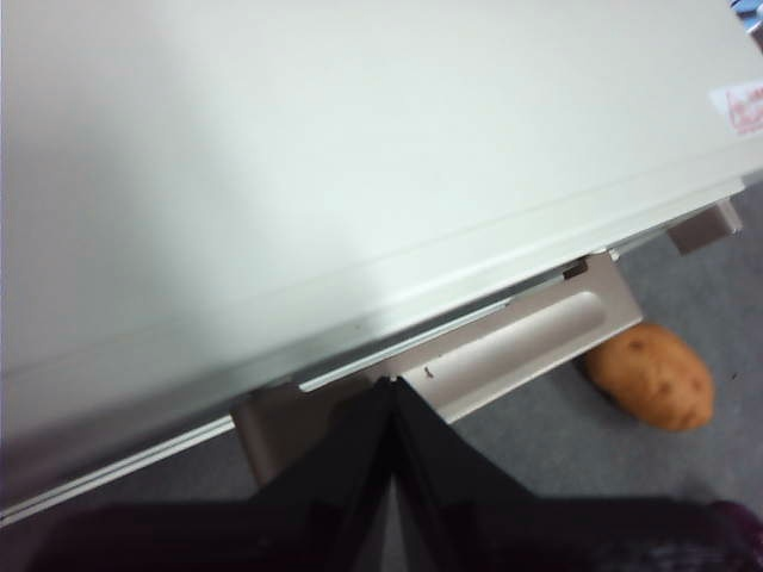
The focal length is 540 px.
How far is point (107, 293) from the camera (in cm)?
10.8
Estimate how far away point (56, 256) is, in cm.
10.7
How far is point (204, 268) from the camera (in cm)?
11.7
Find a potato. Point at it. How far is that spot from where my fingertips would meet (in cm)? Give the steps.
Where the fingertips would meet: at (394, 416), depth ≈ 12.3 cm
Potato: at (658, 380), depth ≈ 36.2 cm
Forward = object depth - fingertip depth = 36.2 - 12.3 = 23.9 cm
Right of the fingertips ≈ 17.7 cm
Down from the fingertips ≈ 3.3 cm
Distance = √(forward² + right² + down²) = √(23.9² + 17.7² + 3.3²) = 29.9 cm
